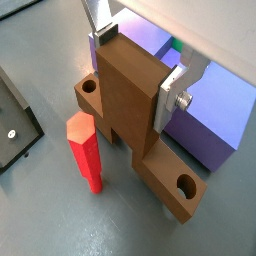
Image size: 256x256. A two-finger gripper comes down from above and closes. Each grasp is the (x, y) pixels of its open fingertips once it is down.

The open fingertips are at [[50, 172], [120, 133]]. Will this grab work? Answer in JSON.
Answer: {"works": true}

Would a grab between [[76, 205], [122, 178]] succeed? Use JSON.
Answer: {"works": false, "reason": "misses"}

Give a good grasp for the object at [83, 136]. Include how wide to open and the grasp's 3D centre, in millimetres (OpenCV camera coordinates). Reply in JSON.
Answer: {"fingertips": [[63, 165], [110, 141]], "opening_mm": 44, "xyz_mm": [-33, 17, 139]}

